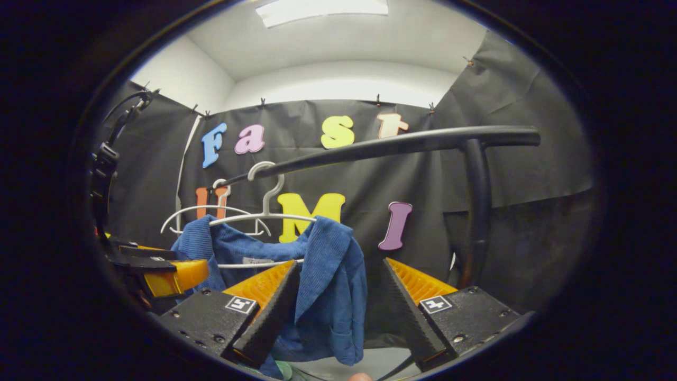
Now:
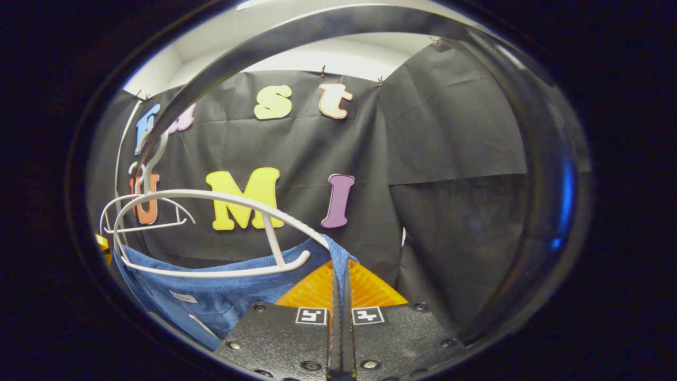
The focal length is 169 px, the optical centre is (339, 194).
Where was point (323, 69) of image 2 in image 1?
[378, 97]
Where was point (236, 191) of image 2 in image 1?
[306, 212]
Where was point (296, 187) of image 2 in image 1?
[359, 212]
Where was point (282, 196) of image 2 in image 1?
[346, 219]
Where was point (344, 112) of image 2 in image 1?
hidden
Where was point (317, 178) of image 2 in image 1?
[378, 205]
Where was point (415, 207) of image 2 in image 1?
[465, 233]
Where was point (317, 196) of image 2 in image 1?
[377, 221]
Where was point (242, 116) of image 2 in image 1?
[310, 144]
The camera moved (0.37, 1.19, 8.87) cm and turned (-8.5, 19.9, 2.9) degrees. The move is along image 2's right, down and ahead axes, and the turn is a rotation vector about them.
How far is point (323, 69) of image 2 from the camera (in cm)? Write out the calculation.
Same point in image 1: (378, 97)
Lens distortion: too large to triangulate
Estimated depth: about 81.9 cm
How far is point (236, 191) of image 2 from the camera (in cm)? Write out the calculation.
Same point in image 1: (306, 212)
Lens distortion: too large to triangulate
Estimated depth: about 61.3 cm
